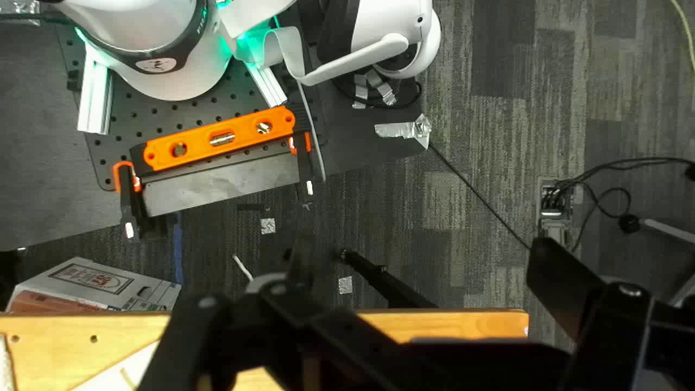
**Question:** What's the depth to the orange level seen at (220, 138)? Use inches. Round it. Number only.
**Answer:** 21

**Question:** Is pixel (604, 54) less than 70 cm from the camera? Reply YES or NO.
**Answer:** NO

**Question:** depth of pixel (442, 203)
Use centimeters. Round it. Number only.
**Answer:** 151

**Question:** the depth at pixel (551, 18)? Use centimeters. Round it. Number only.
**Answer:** 156

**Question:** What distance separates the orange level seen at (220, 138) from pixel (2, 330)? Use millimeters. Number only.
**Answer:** 327

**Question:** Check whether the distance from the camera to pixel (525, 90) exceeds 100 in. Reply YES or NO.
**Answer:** NO

